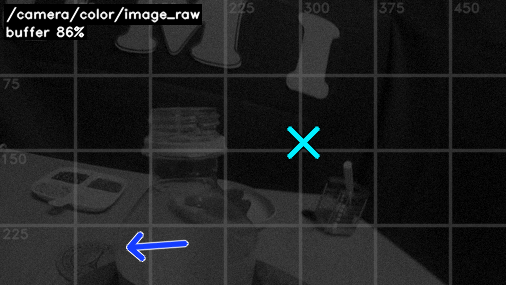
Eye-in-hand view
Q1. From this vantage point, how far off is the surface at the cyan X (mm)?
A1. 816 mm

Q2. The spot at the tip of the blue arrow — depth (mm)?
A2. 91 mm

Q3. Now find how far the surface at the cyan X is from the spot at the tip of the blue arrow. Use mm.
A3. 754 mm

